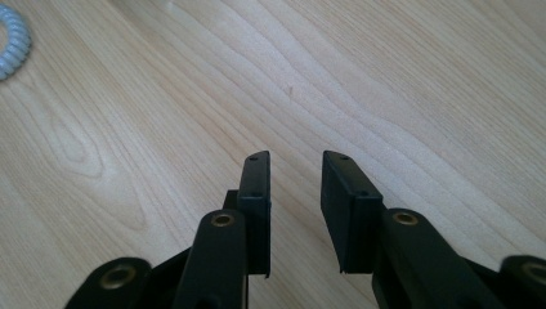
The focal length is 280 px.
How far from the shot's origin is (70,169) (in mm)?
147

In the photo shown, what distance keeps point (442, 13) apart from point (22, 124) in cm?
24.4

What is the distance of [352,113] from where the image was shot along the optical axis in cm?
14.9

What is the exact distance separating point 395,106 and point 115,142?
0.15m

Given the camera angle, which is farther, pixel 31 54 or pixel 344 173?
pixel 31 54

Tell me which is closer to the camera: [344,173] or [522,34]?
[344,173]

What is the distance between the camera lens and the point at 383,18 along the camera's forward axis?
0.526 ft

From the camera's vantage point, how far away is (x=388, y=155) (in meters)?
0.14

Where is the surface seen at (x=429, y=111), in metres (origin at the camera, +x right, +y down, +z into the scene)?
(0.083, -0.023, 0.148)

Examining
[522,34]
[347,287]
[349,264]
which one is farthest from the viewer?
[522,34]

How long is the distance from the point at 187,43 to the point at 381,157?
0.410 feet

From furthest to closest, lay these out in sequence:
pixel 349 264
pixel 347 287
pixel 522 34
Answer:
pixel 522 34, pixel 347 287, pixel 349 264

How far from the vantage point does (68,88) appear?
0.16 metres

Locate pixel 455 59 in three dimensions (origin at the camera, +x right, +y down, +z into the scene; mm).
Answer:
(101, -52, 154)

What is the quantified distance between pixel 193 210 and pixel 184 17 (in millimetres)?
112

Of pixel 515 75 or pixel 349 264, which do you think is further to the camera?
pixel 515 75

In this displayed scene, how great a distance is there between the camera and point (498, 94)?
0.15m

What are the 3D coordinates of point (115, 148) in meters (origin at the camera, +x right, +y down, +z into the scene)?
(-0.084, -0.003, 0.148)

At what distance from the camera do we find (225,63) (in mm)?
157

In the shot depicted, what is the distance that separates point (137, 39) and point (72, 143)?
69 millimetres

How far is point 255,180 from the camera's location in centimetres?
8.3

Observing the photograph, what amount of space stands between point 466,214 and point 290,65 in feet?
0.39

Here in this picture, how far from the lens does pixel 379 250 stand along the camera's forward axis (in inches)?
2.84
